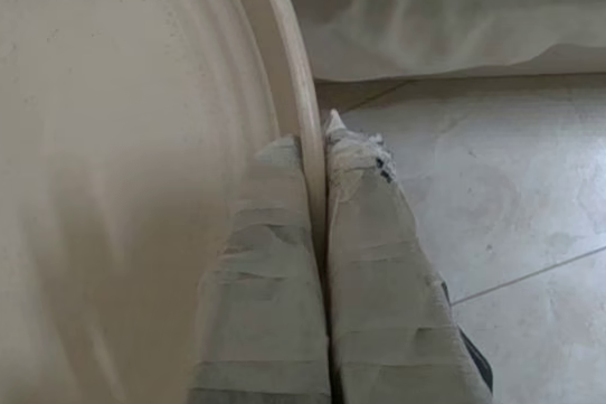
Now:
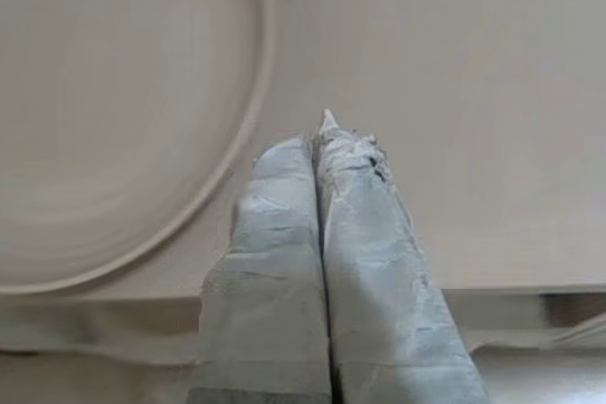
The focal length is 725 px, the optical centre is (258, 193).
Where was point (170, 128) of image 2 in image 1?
out of view
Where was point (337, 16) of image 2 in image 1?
out of view
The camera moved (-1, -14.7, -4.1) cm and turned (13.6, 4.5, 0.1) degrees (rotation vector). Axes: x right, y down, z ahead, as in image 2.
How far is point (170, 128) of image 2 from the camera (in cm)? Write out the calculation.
In image 1: out of view, so can't triangulate
Estimated depth ≈ 30.7 cm
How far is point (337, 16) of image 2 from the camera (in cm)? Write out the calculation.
In image 1: out of view, so can't triangulate
Estimated depth ≈ 30.0 cm
